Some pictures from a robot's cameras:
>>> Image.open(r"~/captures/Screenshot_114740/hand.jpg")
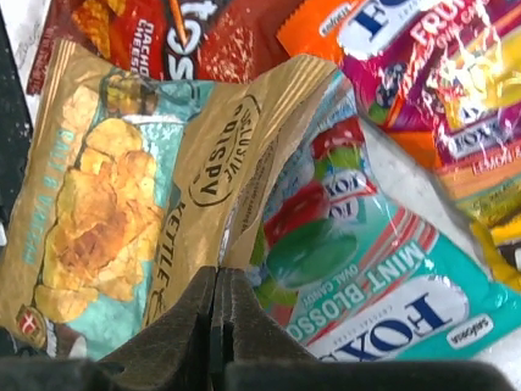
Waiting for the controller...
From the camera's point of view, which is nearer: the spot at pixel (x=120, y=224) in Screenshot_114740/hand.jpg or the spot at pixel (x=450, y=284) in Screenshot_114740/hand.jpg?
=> The spot at pixel (x=450, y=284) in Screenshot_114740/hand.jpg.
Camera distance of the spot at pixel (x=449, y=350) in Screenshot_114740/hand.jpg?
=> About 24.1 cm.
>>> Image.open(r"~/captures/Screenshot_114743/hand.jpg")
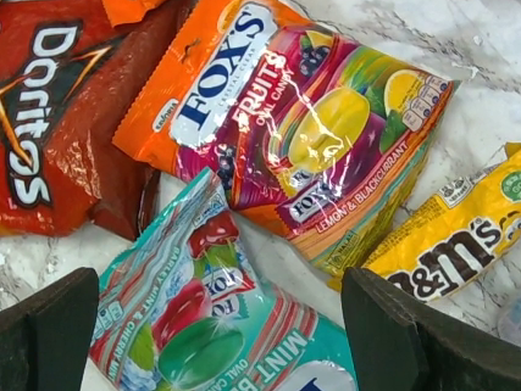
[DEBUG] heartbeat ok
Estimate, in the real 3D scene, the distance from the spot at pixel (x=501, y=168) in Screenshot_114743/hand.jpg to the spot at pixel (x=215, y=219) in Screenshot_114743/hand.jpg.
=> About 14.6 cm.
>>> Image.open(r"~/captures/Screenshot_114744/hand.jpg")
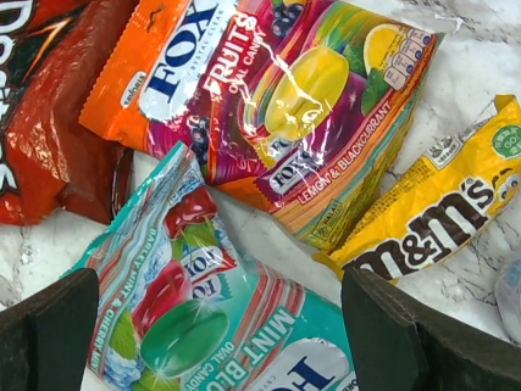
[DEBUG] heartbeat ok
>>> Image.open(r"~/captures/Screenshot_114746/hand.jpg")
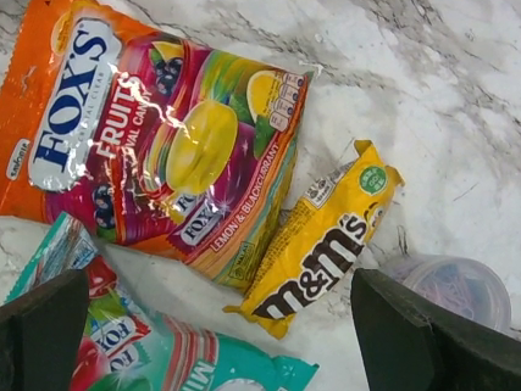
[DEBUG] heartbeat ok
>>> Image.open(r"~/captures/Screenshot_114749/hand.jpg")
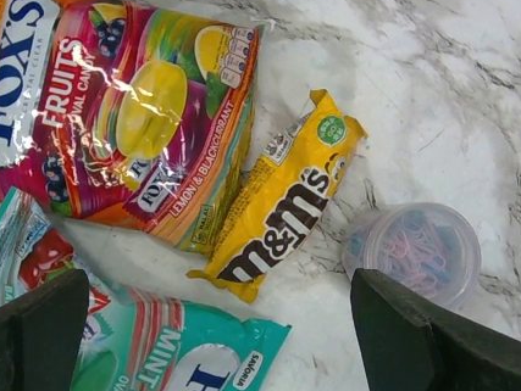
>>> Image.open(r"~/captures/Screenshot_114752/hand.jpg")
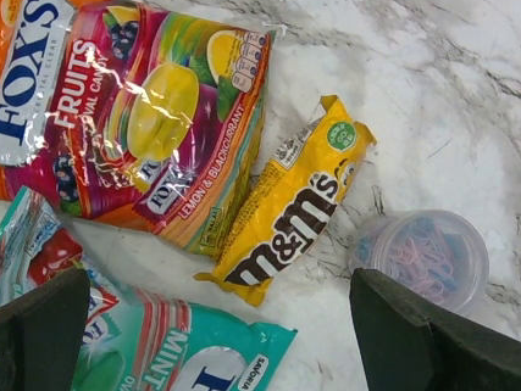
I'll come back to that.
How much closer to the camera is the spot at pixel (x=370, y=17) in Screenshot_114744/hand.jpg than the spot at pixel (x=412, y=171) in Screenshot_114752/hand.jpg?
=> 4.8 cm.
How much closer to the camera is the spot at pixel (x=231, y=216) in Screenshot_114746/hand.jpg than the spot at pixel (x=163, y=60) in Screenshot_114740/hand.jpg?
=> 4.8 cm.
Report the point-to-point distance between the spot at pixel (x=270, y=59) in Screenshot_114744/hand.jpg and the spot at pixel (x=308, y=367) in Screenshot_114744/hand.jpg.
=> About 15.6 cm.
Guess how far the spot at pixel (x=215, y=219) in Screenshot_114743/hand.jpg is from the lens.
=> About 25.8 cm.
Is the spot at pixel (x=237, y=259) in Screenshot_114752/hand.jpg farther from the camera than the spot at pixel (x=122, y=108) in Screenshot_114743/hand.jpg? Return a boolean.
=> False
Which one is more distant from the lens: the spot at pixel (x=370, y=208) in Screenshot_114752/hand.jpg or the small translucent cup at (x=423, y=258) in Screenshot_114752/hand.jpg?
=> The spot at pixel (x=370, y=208) in Screenshot_114752/hand.jpg.
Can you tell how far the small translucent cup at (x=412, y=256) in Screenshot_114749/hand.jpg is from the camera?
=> About 25.4 cm.
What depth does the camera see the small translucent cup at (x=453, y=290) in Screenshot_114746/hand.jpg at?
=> About 26.5 cm.
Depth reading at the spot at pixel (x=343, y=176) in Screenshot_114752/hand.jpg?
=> About 25.5 cm.
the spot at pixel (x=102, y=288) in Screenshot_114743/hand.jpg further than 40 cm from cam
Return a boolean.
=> False
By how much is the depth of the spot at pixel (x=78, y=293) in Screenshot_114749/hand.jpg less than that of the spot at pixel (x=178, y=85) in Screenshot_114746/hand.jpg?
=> 11.9 cm.
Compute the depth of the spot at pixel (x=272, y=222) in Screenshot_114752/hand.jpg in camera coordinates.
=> About 25.1 cm.
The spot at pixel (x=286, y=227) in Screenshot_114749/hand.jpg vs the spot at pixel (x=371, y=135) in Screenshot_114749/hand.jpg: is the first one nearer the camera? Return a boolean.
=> True
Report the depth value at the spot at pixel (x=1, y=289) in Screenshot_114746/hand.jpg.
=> About 26.3 cm.
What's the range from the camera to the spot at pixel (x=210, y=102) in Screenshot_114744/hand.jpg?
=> About 25.6 cm.
